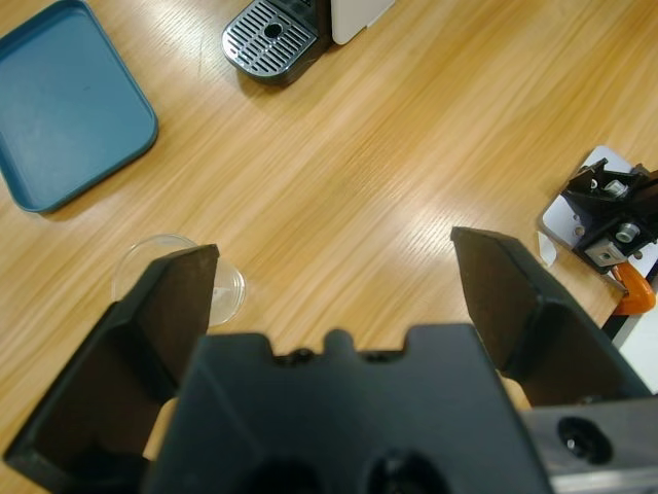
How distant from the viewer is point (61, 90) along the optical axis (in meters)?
0.335

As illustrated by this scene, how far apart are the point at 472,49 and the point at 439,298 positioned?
0.910 ft

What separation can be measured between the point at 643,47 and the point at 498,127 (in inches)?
8.54

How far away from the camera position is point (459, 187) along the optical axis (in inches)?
12.26

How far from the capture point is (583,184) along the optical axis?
28.6 cm

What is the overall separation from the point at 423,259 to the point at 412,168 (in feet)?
0.316

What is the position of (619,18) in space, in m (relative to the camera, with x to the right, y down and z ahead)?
(0.337, -0.295, 0.338)

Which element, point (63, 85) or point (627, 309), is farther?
point (63, 85)

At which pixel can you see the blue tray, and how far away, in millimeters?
(63, 104), 332 millimeters

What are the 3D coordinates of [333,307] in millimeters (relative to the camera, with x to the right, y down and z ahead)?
(-2, 39, 297)

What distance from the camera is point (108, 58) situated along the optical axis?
1.115 ft

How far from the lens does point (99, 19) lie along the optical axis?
35.0cm

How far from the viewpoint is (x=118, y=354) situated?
7.2 centimetres

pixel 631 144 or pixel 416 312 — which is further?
pixel 631 144

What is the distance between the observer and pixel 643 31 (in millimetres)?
336

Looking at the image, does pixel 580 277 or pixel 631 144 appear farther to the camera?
pixel 631 144

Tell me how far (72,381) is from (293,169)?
287mm

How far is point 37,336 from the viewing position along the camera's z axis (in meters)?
0.299
